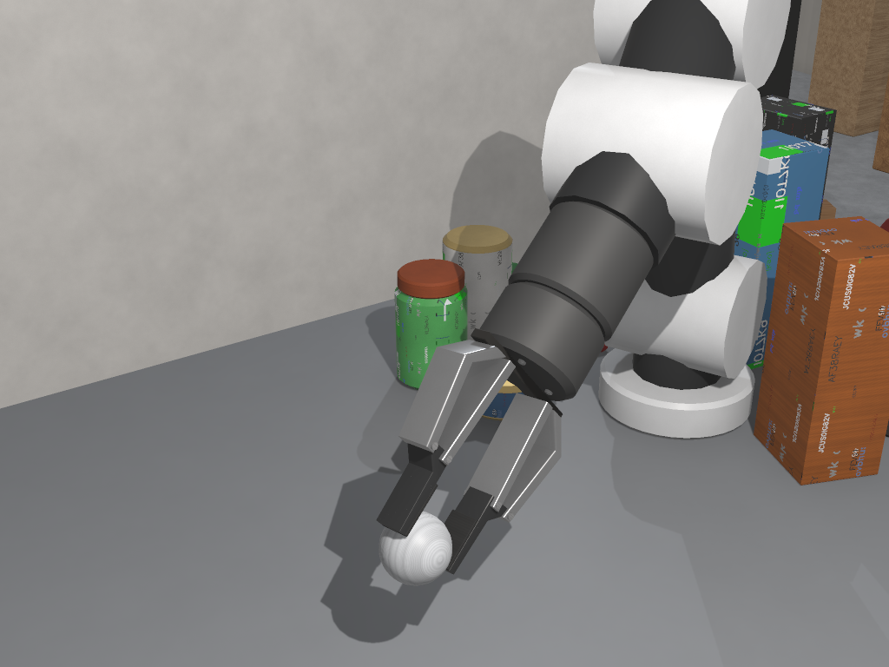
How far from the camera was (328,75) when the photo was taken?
55.09 inches

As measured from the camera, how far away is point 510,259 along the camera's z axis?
1022mm

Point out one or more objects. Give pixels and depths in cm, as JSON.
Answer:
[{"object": "jar", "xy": [427, 314], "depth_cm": 96.2}]

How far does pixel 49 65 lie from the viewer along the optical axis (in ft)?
3.935

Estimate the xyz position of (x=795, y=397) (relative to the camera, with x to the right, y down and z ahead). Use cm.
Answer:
(27.6, 5.0, 85.5)

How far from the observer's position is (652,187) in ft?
2.197

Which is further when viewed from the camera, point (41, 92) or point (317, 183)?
point (317, 183)

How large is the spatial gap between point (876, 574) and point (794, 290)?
21.9 cm

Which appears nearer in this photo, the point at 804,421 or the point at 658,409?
the point at 804,421

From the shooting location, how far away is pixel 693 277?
87.9 cm

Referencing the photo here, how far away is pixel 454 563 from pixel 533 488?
72 mm

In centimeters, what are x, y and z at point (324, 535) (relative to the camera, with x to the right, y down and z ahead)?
(-8.9, 15.0, 80.8)

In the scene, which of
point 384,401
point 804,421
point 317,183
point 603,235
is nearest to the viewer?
point 603,235

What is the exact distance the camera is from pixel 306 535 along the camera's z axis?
808 mm

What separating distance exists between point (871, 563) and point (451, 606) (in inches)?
11.92

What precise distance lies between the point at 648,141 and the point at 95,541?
1.603 feet

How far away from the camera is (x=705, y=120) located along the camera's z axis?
653 mm

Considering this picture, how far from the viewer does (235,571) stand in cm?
77.1
